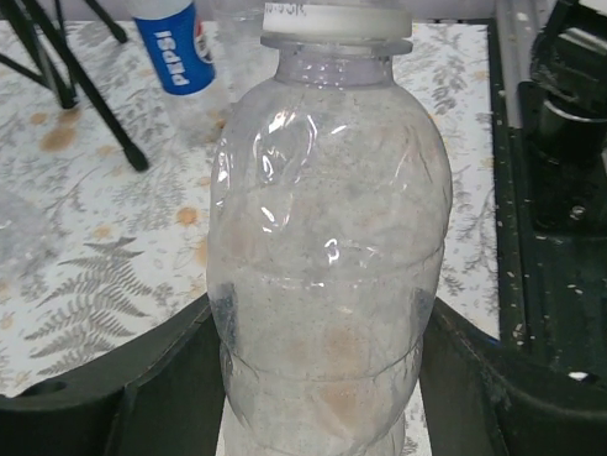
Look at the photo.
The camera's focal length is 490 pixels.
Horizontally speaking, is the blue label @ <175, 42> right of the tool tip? Nope
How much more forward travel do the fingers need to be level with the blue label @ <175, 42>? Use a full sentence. To be level with the blue label @ <175, 42>, the gripper must still advance 31.8 centimeters.
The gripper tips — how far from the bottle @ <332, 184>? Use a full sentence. The straight-line distance between the gripper tips and the bottle @ <332, 184> is 6.3 centimeters.
